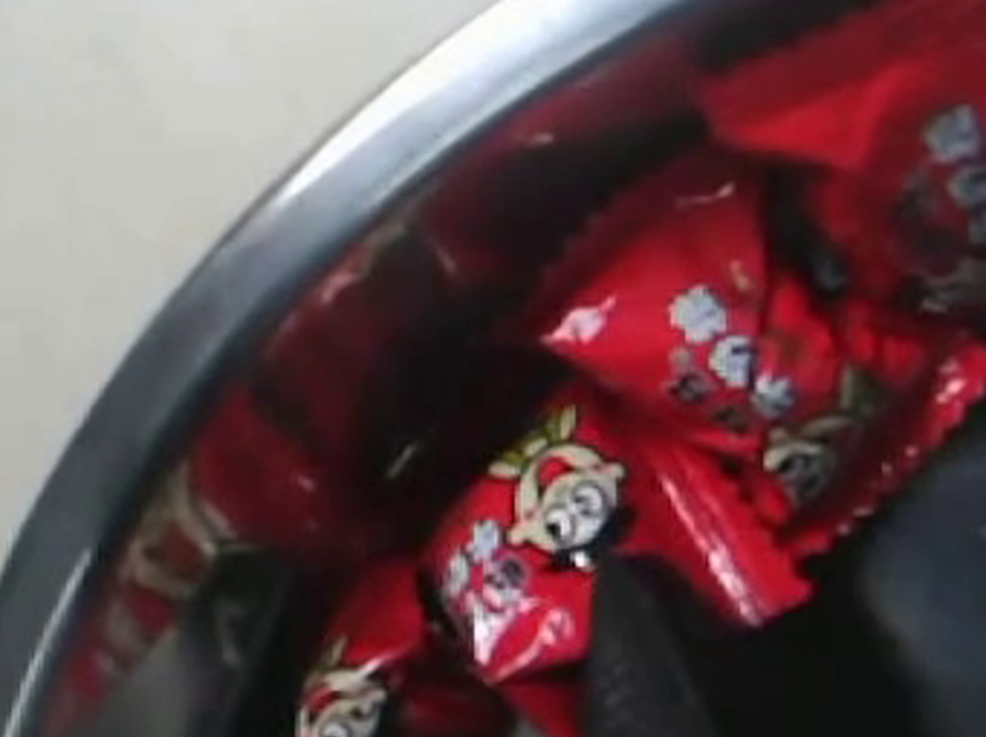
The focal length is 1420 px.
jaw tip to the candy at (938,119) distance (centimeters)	6
